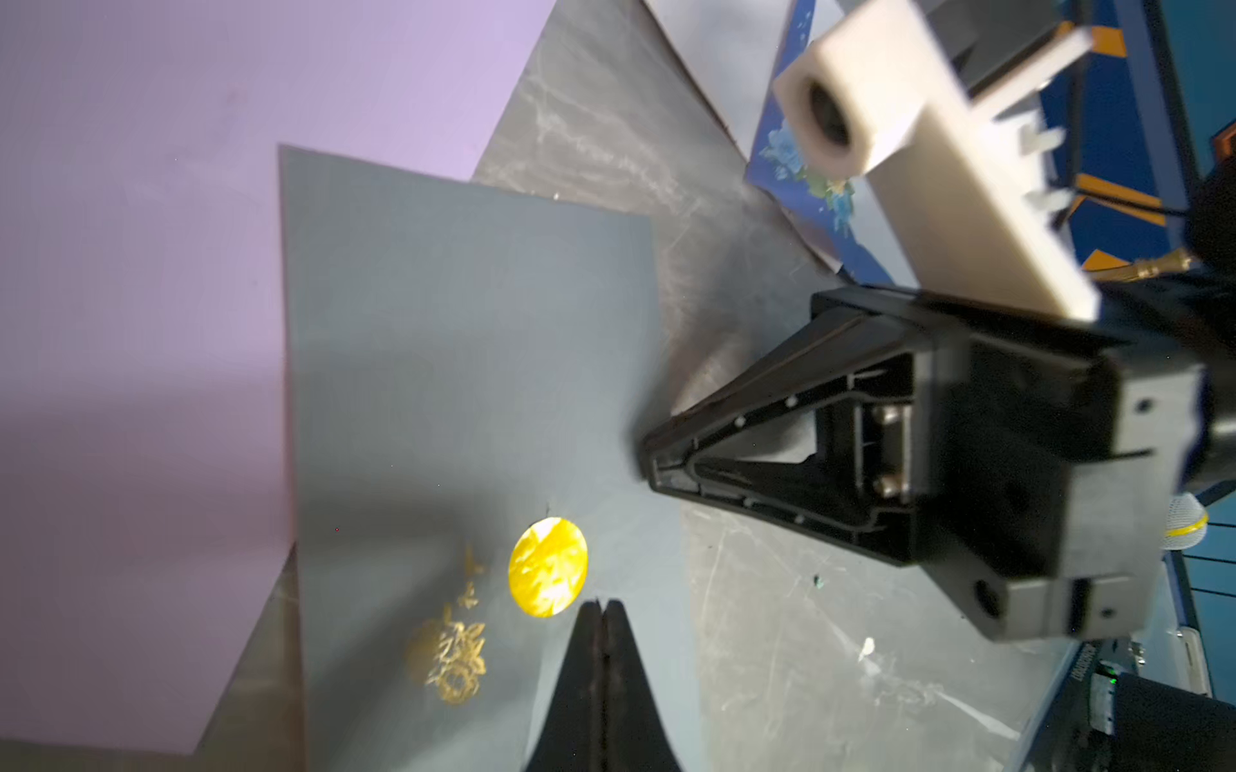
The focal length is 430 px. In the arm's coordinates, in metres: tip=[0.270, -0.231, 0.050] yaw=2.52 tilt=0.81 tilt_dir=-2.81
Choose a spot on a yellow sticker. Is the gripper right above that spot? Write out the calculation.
Yellow sticker: pixel (547, 574)
Where the gripper would land: (546, 586)
Offset right in the picture ≈ 0.000 m
Offset up in the picture ≈ 0.003 m
Picture right, in the arm's axes = (cos(yaw), sin(yaw)) = (cos(2.52), sin(2.52)) = (-0.813, 0.582)
Picture up, in the arm's axes = (-sin(yaw), cos(yaw)) = (-0.582, -0.813)
Move = offset right × picture right + offset up × picture up = 0.000 × (-0.813, 0.582) + 0.003 × (-0.582, -0.813) = (-0.002, -0.002) m
Goal = tip + move = (0.270, -0.231) + (-0.002, -0.002) = (0.268, -0.233) m
Length of the move = √((-0.002)² + (-0.002)²) = 0.003 m
Lined up (within 0.02 m)? 0.003 < 0.02, so yes
